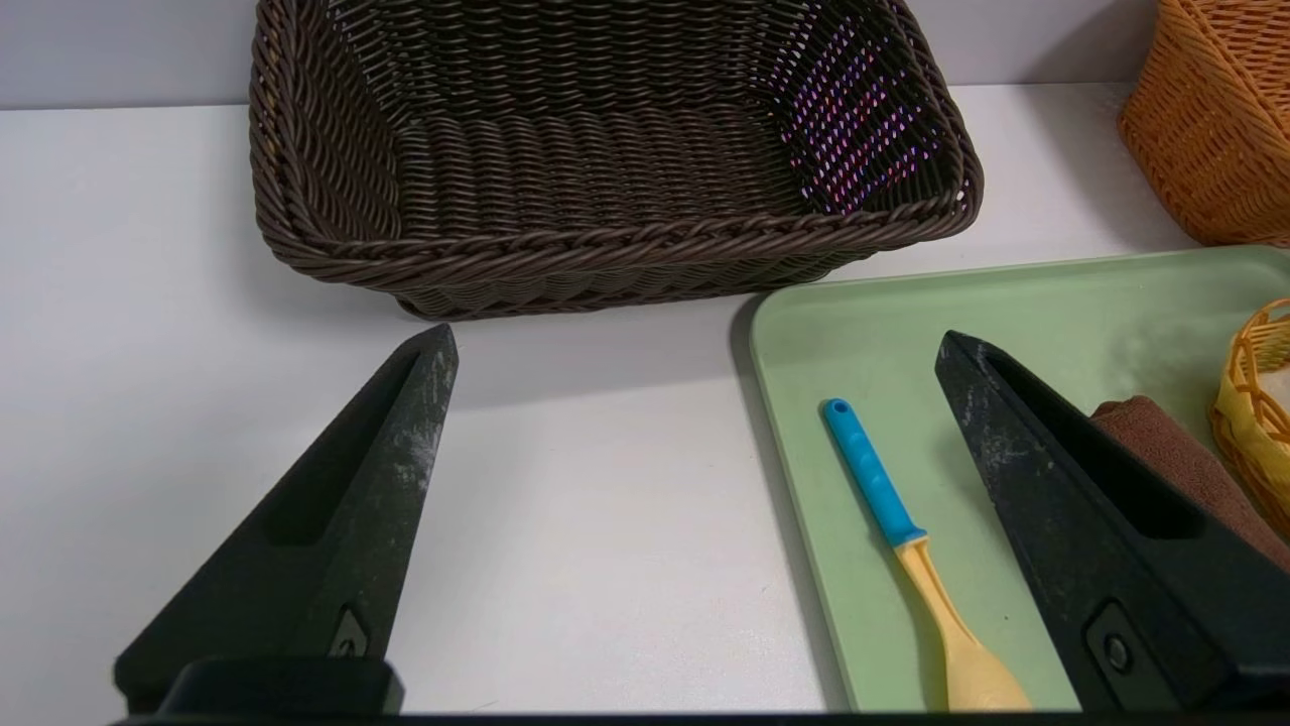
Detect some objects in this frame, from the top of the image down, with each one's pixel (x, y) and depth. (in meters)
orange wicker basket: [1206, 120], 0.397 m
dark brown wicker basket: [448, 158], 0.367 m
green tray: [1161, 328], 0.388 m
brown cloth: [1138, 424], 0.280 m
small yellow wicker basket: [1251, 428], 0.320 m
blue and yellow spatula: [977, 680], 0.272 m

